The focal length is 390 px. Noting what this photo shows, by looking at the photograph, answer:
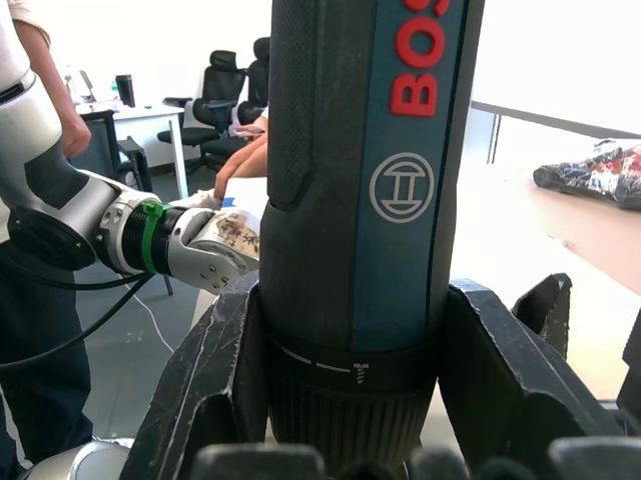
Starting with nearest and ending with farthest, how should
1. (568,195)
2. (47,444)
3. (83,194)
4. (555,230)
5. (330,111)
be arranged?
(330,111)
(83,194)
(555,230)
(568,195)
(47,444)

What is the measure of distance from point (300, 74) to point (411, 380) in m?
0.059

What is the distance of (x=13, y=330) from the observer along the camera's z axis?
658 mm

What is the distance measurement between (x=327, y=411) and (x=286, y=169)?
0.156ft

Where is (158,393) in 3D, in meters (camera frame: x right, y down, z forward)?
(-0.025, 0.024, 0.060)

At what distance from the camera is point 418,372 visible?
0.077m

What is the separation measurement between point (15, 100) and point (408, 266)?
0.278m

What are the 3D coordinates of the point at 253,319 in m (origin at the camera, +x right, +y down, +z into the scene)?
(-0.013, 0.015, 0.075)

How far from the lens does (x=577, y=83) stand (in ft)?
3.120

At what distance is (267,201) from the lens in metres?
0.074

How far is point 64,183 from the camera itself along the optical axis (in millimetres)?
288

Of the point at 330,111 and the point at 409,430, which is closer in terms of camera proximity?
the point at 330,111

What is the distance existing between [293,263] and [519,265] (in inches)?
15.28

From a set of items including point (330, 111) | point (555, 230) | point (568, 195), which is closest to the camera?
point (330, 111)

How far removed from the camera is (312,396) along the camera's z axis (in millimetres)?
77

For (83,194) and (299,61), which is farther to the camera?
(83,194)

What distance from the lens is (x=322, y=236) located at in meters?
0.067

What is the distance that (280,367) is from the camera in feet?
0.259

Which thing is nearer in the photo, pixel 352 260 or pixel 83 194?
pixel 352 260

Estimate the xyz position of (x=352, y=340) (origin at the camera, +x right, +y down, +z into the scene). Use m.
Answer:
(0.005, 0.018, 0.071)

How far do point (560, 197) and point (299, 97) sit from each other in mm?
646

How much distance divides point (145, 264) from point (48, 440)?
0.771 m

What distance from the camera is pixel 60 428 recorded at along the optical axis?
80.2cm
